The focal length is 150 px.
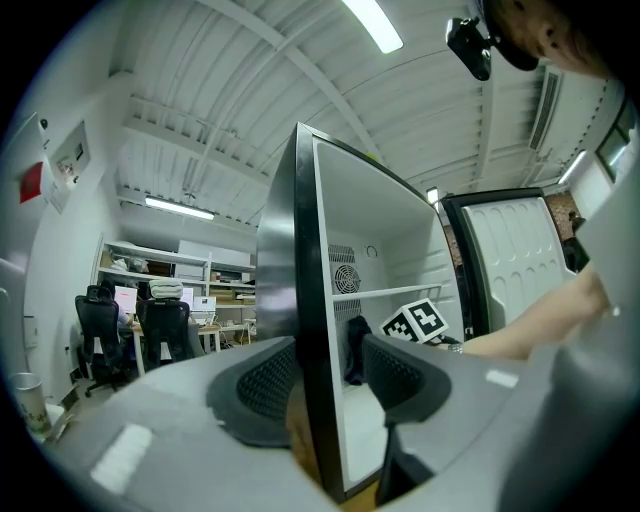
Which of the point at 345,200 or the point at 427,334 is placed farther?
the point at 345,200

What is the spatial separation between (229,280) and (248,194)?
6.269 feet

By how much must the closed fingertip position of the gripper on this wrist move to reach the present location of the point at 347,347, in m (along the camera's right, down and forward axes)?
(0.045, 0.161, 0.229)

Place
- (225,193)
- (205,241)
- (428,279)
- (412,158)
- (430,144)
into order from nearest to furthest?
(428,279)
(430,144)
(412,158)
(225,193)
(205,241)

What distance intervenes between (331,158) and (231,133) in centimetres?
215.2

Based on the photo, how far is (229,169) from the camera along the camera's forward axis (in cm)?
171.0

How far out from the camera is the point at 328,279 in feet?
0.38

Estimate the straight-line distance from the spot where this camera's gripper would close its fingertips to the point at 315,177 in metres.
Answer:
0.14

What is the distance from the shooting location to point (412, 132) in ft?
4.89

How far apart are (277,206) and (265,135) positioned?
6.973ft

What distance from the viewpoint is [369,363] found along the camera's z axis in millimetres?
98

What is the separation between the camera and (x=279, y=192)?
176 mm

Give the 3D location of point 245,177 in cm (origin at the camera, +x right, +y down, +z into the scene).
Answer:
(-117.7, -121.6, 191.2)

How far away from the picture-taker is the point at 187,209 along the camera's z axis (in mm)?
1951

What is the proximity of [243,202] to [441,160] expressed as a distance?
12.089 feet

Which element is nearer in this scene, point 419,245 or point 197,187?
point 419,245

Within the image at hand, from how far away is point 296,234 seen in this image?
0.12 metres

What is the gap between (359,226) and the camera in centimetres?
40.3

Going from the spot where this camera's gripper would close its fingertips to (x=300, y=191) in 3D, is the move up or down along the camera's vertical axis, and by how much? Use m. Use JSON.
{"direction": "up", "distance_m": 0.115}

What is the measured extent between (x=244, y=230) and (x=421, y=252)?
3.85 metres

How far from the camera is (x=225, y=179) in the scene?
2.06 m

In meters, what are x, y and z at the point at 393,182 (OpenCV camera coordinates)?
(0.127, -0.146, 0.252)

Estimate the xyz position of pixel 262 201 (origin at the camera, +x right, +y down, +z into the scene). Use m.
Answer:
(-1.250, -1.163, 2.763)

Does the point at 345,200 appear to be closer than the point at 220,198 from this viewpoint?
Yes

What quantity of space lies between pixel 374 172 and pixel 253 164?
2.41 meters

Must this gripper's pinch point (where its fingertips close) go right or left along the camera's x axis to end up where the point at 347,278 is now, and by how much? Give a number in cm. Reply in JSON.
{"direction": "right", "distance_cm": 4.8}

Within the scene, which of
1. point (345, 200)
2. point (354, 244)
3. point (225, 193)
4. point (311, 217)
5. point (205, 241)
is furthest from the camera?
point (205, 241)
